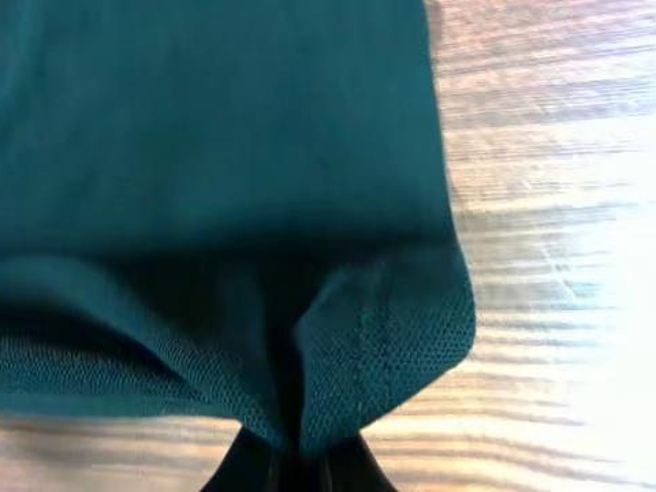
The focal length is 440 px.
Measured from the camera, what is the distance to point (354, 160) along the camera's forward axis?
7.37 inches

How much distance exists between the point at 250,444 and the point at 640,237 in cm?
17.0

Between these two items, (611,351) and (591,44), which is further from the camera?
(611,351)

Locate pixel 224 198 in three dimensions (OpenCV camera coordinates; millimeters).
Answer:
(-48, -22, 204)

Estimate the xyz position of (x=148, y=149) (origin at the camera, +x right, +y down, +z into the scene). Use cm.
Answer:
(-8.5, -4.6, 20.5)

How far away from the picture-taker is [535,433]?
20.6cm

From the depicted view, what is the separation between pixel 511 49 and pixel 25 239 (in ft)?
0.83

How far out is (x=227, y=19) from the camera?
0.589 ft

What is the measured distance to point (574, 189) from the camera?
172 millimetres

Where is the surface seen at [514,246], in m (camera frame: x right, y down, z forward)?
(0.075, 0.000, 0.183)

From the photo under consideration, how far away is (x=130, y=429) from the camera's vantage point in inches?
10.66

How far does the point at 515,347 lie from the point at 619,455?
0.07 metres

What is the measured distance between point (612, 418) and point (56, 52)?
297 millimetres

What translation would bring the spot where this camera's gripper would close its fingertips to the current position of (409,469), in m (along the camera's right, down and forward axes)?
(0.046, 0.080, 0.134)

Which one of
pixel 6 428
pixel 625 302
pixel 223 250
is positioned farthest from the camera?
pixel 6 428

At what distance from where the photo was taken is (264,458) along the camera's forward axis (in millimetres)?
62

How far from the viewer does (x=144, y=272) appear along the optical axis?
0.729 ft

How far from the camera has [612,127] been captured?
0.16 m

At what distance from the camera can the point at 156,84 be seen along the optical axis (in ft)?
0.64

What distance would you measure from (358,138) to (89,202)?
0.14 meters

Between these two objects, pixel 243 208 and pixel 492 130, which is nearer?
pixel 492 130

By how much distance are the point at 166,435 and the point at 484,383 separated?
7.37 inches

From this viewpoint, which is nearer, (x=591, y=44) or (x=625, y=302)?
(x=591, y=44)

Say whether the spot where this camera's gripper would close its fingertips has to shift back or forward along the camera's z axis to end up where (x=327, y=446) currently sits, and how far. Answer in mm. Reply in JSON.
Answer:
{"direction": "back", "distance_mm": 28}

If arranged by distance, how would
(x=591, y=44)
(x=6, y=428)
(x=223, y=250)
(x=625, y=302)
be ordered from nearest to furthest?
(x=591, y=44) < (x=625, y=302) < (x=223, y=250) < (x=6, y=428)

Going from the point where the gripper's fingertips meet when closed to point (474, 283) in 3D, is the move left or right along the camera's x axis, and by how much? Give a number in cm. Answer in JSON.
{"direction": "right", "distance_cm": 6.7}

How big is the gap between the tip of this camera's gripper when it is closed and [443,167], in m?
0.12
